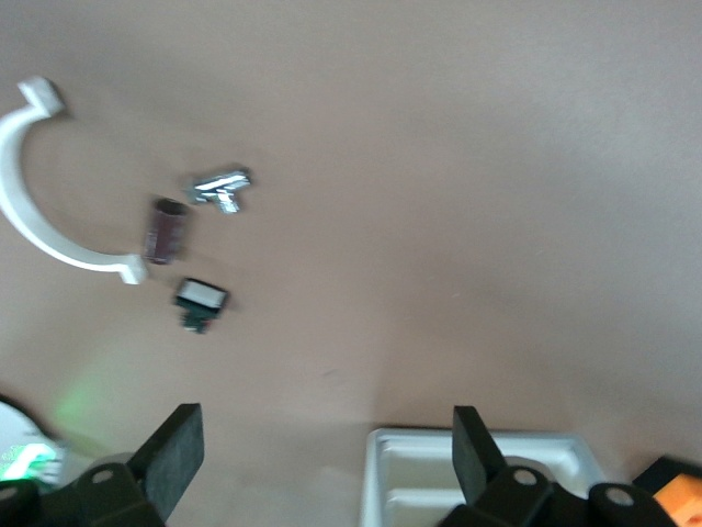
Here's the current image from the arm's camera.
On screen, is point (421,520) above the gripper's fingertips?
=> no
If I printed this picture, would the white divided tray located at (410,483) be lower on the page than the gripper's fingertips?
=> yes
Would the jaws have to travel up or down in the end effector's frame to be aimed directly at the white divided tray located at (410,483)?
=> down
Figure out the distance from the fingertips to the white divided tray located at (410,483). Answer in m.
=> 0.450 meters
